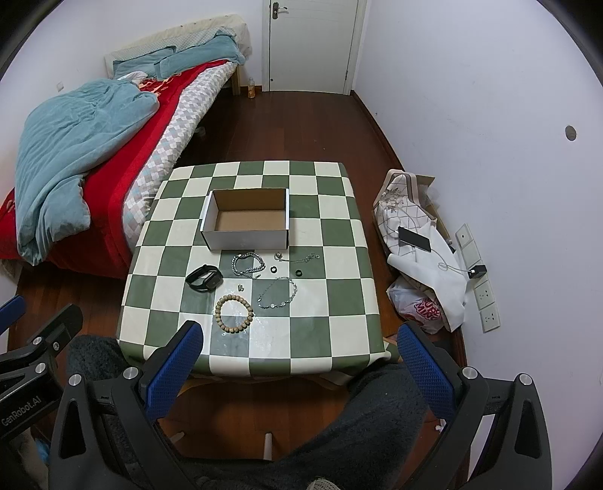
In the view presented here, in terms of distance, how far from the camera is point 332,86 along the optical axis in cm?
191.2

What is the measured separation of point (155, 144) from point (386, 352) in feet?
3.127

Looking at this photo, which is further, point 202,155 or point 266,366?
point 202,155

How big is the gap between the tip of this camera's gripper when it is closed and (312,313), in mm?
311

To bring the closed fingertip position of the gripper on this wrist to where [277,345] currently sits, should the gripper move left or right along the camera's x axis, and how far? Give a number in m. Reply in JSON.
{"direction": "left", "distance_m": 0.041}

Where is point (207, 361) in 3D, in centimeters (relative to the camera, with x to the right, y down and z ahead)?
(-16.8, 19.1, 36.7)

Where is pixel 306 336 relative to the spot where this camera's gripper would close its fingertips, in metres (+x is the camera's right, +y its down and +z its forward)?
(0.011, 0.110, 0.278)

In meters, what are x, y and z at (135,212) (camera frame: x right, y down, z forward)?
(-0.461, -0.124, 0.525)

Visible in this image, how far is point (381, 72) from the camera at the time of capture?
126.9 centimetres

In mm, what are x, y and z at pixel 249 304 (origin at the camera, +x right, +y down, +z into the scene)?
(-96, 92, 428)

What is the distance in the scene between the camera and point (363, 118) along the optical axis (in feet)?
5.659

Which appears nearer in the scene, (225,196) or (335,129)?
(225,196)

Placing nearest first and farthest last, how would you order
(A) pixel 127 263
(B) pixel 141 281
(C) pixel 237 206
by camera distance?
(B) pixel 141 281 < (C) pixel 237 206 < (A) pixel 127 263

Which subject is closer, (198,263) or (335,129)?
(198,263)

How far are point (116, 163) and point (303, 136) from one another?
4.055 ft

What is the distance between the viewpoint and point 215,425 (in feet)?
2.008

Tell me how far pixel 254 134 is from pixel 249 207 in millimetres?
1208

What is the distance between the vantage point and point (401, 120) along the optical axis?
3.863 ft

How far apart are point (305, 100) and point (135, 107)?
64.64 inches

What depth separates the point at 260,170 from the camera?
2.047 ft

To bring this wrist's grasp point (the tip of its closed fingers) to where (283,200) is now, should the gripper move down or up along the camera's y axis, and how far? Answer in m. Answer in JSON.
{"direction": "up", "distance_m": 0.166}

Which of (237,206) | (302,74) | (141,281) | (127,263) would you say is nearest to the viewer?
(141,281)

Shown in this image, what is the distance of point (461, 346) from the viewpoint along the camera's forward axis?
743 millimetres

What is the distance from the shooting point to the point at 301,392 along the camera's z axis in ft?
2.312

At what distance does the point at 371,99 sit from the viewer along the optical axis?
1.575 metres

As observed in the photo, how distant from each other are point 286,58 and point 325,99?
0.575 metres

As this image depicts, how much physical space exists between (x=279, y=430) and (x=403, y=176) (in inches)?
41.98
